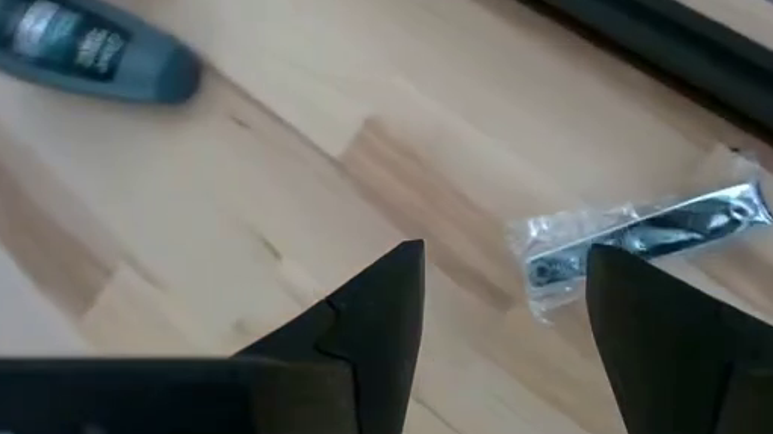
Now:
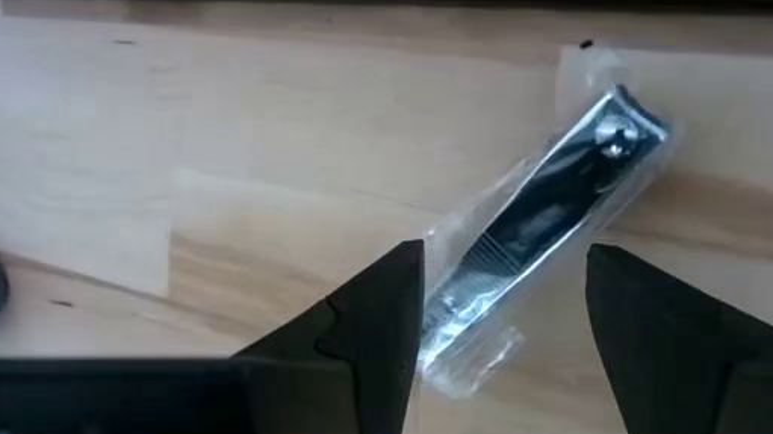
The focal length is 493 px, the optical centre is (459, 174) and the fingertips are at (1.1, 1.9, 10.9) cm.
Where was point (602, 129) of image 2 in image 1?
[735, 201]
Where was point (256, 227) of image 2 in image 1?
[444, 147]
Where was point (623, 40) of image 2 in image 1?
[761, 160]
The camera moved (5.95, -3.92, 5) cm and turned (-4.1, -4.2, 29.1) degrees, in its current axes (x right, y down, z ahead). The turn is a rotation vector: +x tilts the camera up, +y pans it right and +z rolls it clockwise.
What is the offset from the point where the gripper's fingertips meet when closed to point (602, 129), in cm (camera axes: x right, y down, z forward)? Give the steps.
Match in image 1: (735, 201)
Lens distortion: small
Corrected for the turn = (735, 201) rotated by (4.1, 4.2, -29.1) degrees = (754, 13)
Parallax in x = 754 - 602 = 152 px
Pixels from centre = 754 - 459 = 295 px
Depth = (focal length · move right - pixels from centre · move ahead) / parallax = (493 · 5.95 - 295 · 5) / 152 = (2933.35 - 1475) / 152 = 1458.35 / 152 = 9.6 cm
Right of the camera = (x - centre x) · depth / focal length = (602 - 459) · 9.6 / 493 = 2.8 cm
Down from the camera = (y - centre y) · depth / focal length = (129 - 174) · 9.6 / 493 = -0.9 cm
From the fingertips = (right, down, depth) - fingertips = (2.8, -0.9, 9.6) - (1.1, 1.9, 10.9) = (1.7, -2.8, -1.3) cm
Would closing now pinch that exact spot? no
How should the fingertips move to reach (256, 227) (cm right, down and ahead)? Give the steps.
Match in image 1: (444, 147)
Lens distortion: small
Corrected for the turn = (444, 147) rotated by (4.1, 4.2, -29.1) degrees = (459, 115)
Parallax in x = 459 - 256 = 203 px
Pixels from centre = 459 - 459 = 0 px
Depth = (focal length · move right - pixels from centre · move ahead) / parallax = (493 · 5.95 - 0 · 5) / 203 = (2933.35 - 0) / 203 = 2933.35 / 203 = 14.4 cm
Right of the camera = (x - centre x) · depth / focal length = (256 - 459) · 14.4 / 493 = -5.9 cm
Down from the camera = (y - centre y) · depth / focal length = (227 - 174) · 14.4 / 493 = 1.5 cm
From the fingertips = (right, down, depth) - fingertips = (-5.9, 1.5, 14.4) - (1.1, 1.9, 10.9) = (-7.0, -0.4, 3.5) cm
Would closing now pinch that exact spot? no
